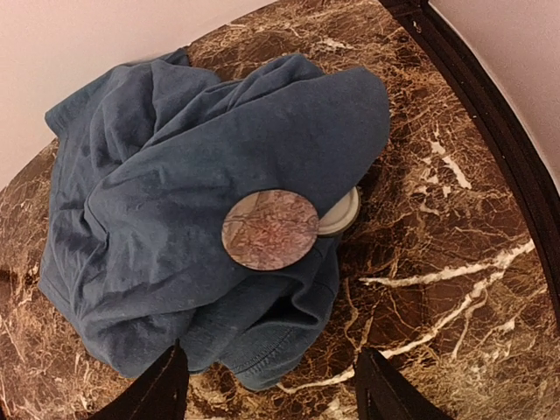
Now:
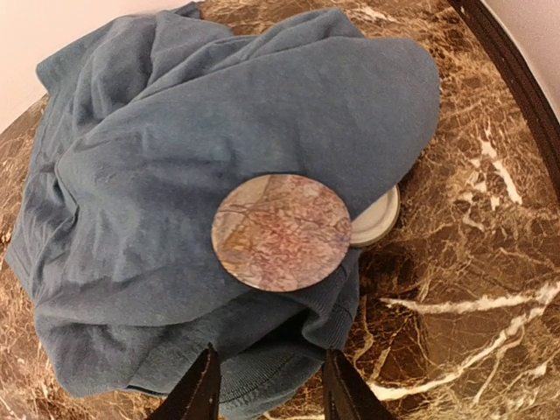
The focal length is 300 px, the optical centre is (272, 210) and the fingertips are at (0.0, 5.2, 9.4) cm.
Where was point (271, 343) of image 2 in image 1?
[273, 317]
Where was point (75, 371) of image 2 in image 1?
[127, 355]
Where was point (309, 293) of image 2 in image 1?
[293, 269]
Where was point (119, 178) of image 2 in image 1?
[146, 206]
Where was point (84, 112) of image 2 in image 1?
[101, 155]
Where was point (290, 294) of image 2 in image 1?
[280, 271]
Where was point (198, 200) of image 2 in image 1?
[209, 216]
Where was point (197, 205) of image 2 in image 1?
[209, 219]
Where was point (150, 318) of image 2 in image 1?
[184, 303]
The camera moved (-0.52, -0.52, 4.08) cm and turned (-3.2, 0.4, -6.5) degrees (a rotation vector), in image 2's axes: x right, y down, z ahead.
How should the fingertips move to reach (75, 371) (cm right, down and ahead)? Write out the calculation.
Same point in image 1: (127, 355)
Lens distortion: too large to triangulate
Estimated depth ≈ 8.6 cm
Right of the camera ≈ -7.5 cm
Down from the camera ≈ 6.1 cm
Offset = (right, down, depth) - fingertips = (-7.5, 6.1, 8.6) - (0.0, 5.2, 9.4) = (-7.5, 0.9, -0.8) cm
Between the fingers? no
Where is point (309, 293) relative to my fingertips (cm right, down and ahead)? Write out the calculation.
Same point in image 1: (293, 269)
Lens distortion: small
With the camera's turn undone = (293, 269) rotated by (3.2, -0.4, 6.5) degrees = (285, 254)
Shift in y = 254 - 293 = -39 px
Pixels from centre = 254 - 210 = 44 px
Depth = (focal length × move down - pixels from centre × move ahead) / shift = (300 × (-0.52) - 44 × 4.08) / (-39) = (-156 - 179.52) / (-39) = -335.52 / (-39) = 8.6 cm
Right of the camera = (x - centre x) × depth / focal length = (309 - 272) × 8.6 / 300 = 1.1 cm
Down from the camera = (y - centre y) × depth / focal length = (293 - 210) × 8.6 / 300 = 2.4 cm
Offset = (right, down, depth) - fingertips = (1.1, 2.4, 8.6) - (0.0, 5.2, 9.4) = (1.1, -2.8, -0.8) cm
Between the fingers? no
